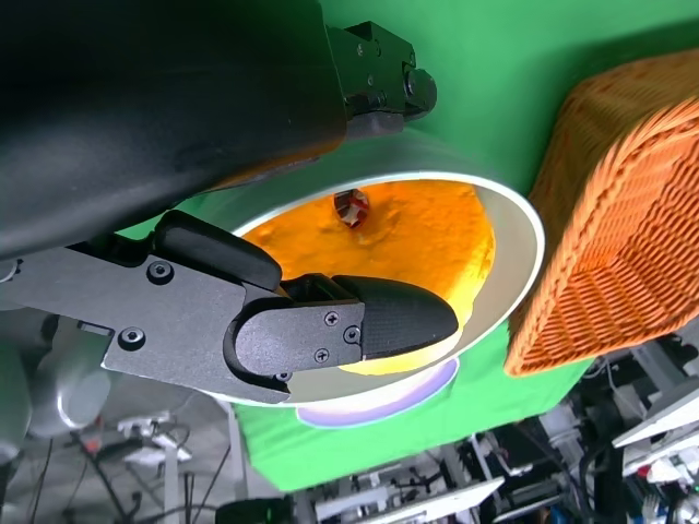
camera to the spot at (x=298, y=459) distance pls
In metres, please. Its depth is about 0.718m.
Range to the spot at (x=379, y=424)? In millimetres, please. The depth is 682mm.
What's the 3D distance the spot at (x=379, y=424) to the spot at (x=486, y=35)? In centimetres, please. roughly 59.4cm
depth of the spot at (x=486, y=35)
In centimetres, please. About 22.3cm.
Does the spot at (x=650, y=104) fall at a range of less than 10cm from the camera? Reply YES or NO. NO
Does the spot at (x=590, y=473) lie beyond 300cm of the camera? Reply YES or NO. NO
